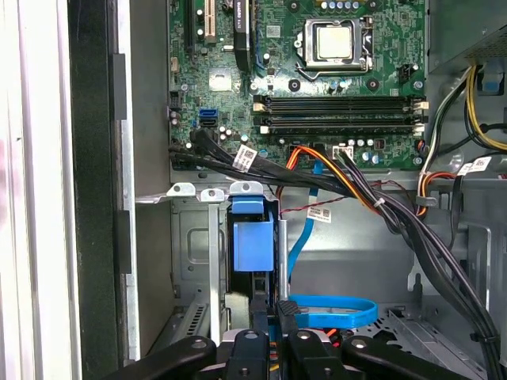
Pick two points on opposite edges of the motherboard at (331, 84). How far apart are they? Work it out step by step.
True size ≈ 24.4 cm
Edge pixels: (169, 84), (424, 84)
Size in the image = 424 − 169 = 255 px
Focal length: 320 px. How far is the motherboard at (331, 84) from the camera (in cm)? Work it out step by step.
Distance = focal length × true size / size in the image = 320 × 24.4 / 255 = 30.6 cm
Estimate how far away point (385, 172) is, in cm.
31.1
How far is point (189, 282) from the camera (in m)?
0.32
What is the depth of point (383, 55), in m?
0.30
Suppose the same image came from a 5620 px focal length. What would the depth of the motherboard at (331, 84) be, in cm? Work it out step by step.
Distance = focal length × true size / size in the image = 5620 × 24.4 / 255 = 537.8 cm
